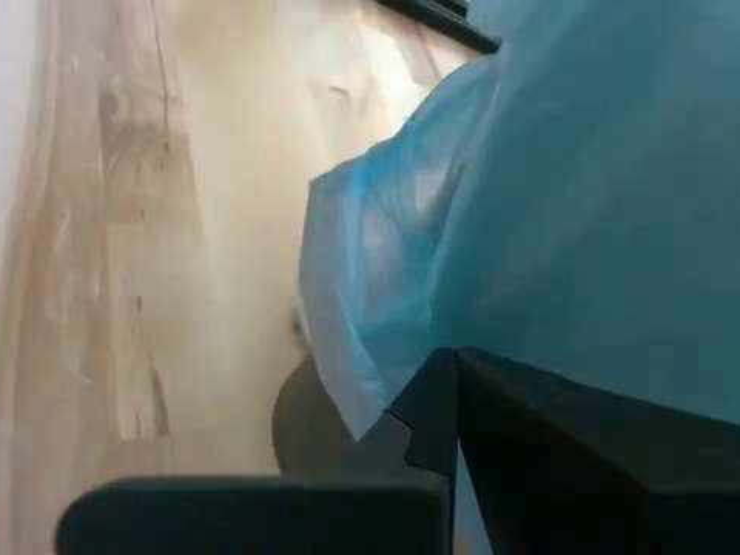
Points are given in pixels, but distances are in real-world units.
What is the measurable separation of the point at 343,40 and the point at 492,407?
17.25 inches

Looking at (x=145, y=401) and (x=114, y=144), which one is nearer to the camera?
(x=145, y=401)

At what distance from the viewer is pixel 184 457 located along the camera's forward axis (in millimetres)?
199

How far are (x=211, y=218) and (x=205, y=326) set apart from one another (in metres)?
0.064

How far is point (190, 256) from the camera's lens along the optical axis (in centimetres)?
24.9

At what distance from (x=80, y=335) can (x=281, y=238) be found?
113 millimetres

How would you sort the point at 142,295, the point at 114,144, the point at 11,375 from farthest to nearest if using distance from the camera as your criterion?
the point at 114,144 → the point at 142,295 → the point at 11,375

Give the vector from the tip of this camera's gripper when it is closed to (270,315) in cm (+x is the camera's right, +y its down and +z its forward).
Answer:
(-6.8, 0.0, 14.7)

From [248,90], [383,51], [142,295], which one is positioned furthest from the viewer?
[383,51]

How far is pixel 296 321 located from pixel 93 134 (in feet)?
0.449

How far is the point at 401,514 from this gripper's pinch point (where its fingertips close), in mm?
74

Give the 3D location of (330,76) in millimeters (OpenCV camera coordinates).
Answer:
(-31, -162, 404)

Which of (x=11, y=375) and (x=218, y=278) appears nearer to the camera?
(x=11, y=375)

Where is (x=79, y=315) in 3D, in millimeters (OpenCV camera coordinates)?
(-117, 15, 208)

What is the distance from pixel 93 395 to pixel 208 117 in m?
0.179

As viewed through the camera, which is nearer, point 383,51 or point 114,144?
point 114,144

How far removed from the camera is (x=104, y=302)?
216mm

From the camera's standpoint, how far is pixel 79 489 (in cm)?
17.7

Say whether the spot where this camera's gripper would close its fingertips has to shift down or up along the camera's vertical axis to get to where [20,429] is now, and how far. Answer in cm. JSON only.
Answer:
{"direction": "down", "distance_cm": 3.3}

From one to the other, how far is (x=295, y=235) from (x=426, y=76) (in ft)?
0.958

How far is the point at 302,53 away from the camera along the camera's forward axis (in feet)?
1.309

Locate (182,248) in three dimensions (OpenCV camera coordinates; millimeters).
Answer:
(-90, -14, 249)

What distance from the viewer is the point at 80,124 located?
0.256 metres

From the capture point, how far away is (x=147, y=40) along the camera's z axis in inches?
12.31

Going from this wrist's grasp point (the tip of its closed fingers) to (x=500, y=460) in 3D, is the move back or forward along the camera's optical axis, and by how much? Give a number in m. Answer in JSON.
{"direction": "back", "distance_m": 0.047}

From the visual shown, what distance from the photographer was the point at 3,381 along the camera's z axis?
0.600 feet

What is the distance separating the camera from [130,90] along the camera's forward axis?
0.285 m
